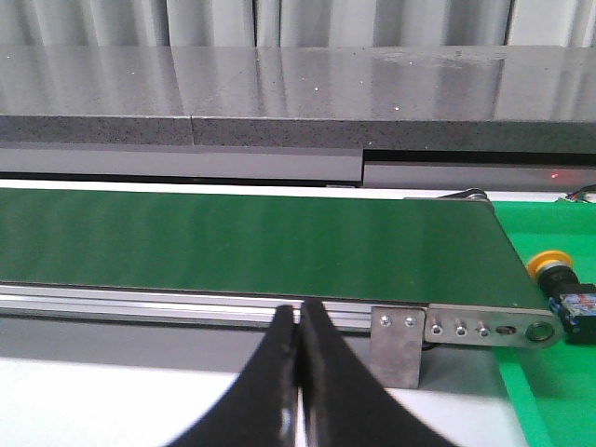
Query: How wide is the metal bracket near column 399, row 345 where the fingers would close on it?
A. 0.033 metres
B. 0.061 metres
C. 0.111 metres
Result: A
Query: between the metal bracket near column 399, row 345 and the button near column 559, row 282 which is further from camera
A. the button
B. the metal bracket
Result: A
